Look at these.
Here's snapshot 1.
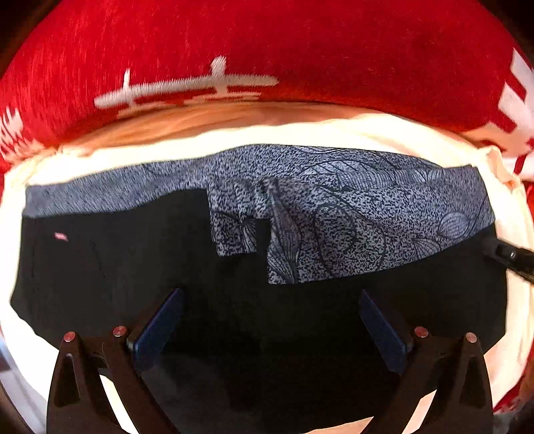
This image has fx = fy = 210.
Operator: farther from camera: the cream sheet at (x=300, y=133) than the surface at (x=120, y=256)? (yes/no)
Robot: yes
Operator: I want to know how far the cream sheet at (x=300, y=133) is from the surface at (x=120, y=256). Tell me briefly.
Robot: 7.2 inches
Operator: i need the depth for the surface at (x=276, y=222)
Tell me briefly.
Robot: 4.7 inches, roughly.
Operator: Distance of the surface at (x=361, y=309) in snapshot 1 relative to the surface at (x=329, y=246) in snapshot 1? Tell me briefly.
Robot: Around 1.6 inches, point to point.
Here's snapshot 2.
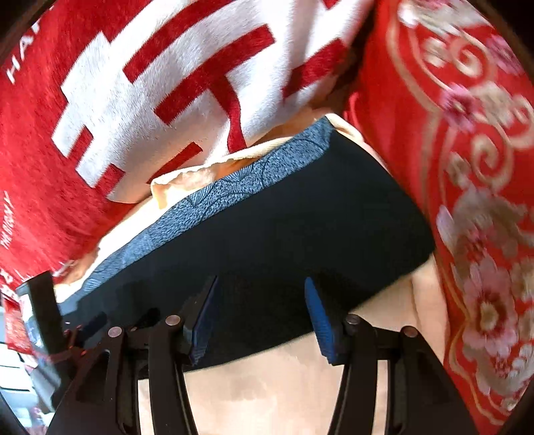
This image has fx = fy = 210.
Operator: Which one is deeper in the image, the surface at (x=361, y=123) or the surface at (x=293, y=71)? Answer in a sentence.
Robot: It's the surface at (x=361, y=123).
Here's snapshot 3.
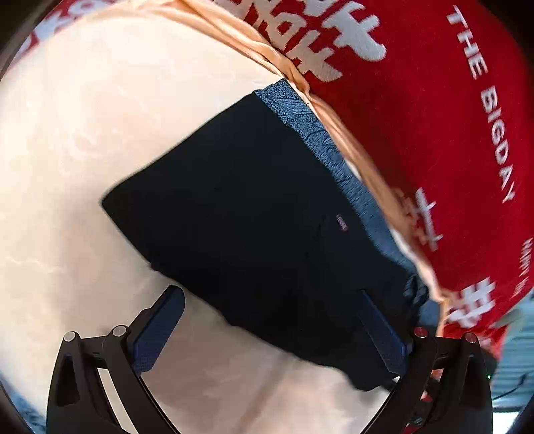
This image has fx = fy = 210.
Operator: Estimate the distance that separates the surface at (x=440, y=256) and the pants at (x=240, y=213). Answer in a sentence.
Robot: I get 16.4 inches.
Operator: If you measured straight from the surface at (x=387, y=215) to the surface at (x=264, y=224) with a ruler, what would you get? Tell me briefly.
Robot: ~10.1 inches
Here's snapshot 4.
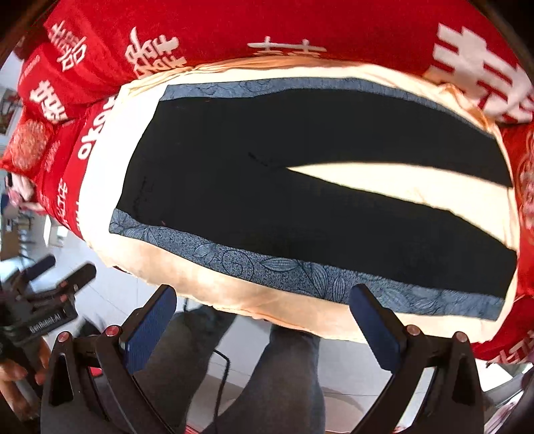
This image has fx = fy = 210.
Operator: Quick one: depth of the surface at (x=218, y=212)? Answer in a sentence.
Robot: I'd estimate 12.1 inches.
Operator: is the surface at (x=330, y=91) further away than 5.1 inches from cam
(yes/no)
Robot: yes
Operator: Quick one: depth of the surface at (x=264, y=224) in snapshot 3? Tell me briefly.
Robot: 6.2 inches or so.
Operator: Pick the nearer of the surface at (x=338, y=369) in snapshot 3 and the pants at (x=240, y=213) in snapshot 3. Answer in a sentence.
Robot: I'd say the pants at (x=240, y=213) in snapshot 3.
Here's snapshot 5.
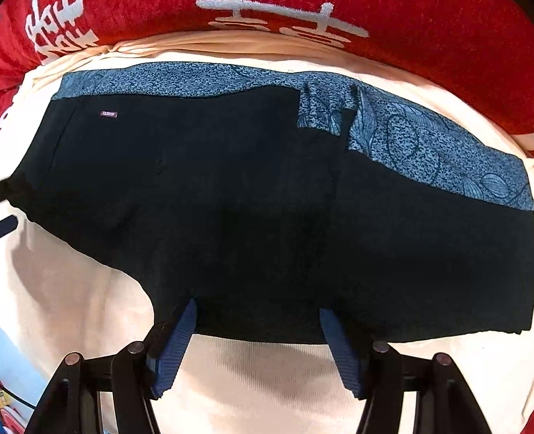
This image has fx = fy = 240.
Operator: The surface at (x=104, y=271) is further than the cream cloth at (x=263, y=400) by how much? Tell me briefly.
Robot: 1.6 inches, approximately.
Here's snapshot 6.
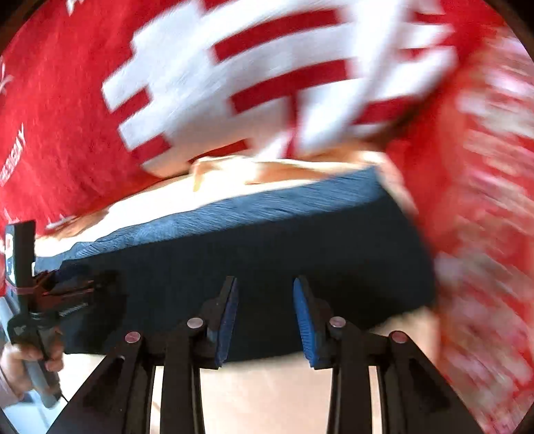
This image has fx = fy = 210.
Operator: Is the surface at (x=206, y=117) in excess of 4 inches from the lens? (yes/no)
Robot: yes
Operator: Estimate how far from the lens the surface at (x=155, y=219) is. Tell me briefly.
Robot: 9.9 inches.
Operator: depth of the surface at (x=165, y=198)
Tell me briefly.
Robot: 10.4 inches or so.
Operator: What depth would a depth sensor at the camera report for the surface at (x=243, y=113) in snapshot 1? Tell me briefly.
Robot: Depth: 6.8 inches.
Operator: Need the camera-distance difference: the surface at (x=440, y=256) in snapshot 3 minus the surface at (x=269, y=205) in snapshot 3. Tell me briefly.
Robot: Estimated 6.1 inches.
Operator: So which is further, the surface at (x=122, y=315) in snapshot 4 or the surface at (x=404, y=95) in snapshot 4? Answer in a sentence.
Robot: The surface at (x=122, y=315) in snapshot 4 is the more distant one.
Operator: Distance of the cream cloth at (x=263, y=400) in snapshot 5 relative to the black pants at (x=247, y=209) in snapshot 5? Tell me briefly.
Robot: Roughly 5.1 inches in a straight line.
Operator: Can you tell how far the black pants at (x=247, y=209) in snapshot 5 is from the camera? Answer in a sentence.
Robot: It's 5.8 inches away.
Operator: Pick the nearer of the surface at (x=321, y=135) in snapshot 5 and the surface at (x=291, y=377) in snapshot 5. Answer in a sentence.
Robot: The closer one is the surface at (x=291, y=377) in snapshot 5.
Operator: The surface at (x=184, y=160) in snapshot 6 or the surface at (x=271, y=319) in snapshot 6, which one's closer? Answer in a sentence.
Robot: The surface at (x=271, y=319) in snapshot 6 is nearer.
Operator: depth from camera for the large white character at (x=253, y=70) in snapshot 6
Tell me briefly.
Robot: Maybe 6.2 inches.
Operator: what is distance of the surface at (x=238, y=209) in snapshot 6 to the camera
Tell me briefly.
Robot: Around 8.9 inches.
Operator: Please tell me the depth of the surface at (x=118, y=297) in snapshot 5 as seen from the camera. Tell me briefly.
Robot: Estimated at 6.3 inches.
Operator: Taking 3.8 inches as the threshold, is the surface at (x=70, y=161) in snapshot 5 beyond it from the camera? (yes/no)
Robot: yes
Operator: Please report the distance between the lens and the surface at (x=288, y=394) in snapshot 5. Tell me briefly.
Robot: About 4.9 inches.
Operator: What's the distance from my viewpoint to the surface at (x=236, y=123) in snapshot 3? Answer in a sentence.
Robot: I'd say 5.9 inches.
